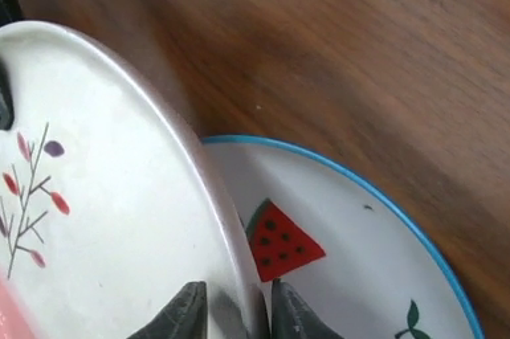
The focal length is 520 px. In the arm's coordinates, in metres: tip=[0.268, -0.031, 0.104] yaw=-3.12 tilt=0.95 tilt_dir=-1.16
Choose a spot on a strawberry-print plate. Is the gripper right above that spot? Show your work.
Strawberry-print plate: at (351, 264)
Spot straight below the gripper: (236, 293)
Gap right in the picture ~ 0.017 m
Gap up in the picture ~ 0.005 m
Picture right, in the arm's axes = (cos(yaw), sin(yaw)) = (cos(-3.12), sin(-3.12)) = (-1.000, -0.022)
Picture up, in the arm's axes = (-sin(yaw), cos(yaw)) = (0.022, -1.000)
Move = gap right * picture right + gap up * picture up = 0.017 * (-1.000, -0.022) + 0.005 * (0.022, -1.000) = (-0.017, -0.005) m
Goal = tip + move = (0.268, -0.031) + (-0.017, -0.005) = (0.251, -0.036) m
Length of the move = sqrt((-0.017)**2 + (-0.005)**2) = 0.018 m
Lined up (within 0.02 m)? 0.018 < 0.02, so yes
